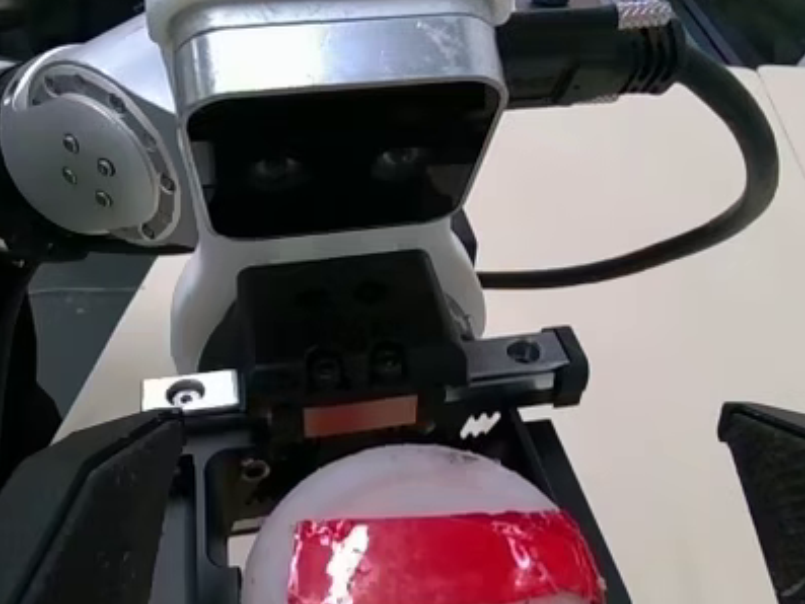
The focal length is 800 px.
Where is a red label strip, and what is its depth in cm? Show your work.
Location: (481, 558)
Opposite edges: (292, 563), (592, 560)
Size in the image = √((592 − 292)² + (563 − 560)²) = 300 px
Real size ≈ 3.6 cm
Distance = focal length × real size / size in the image = 800 × 3.6 / 300 = 9.6 cm
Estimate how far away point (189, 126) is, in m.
0.095
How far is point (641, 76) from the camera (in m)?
0.119
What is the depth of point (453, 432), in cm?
13.9
